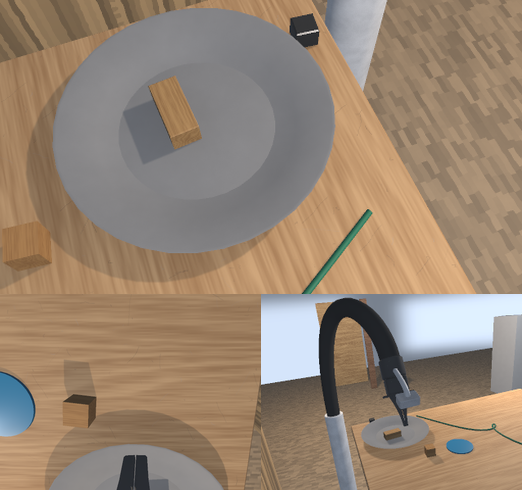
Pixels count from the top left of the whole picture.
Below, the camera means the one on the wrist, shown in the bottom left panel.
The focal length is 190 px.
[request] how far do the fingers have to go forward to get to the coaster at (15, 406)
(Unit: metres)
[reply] 0.12 metres along the approach axis.
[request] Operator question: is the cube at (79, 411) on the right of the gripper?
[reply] no
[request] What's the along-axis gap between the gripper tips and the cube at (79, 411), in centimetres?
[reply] Roughly 9 centimetres ahead of the tips.
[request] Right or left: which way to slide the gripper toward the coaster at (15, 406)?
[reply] The answer is left.
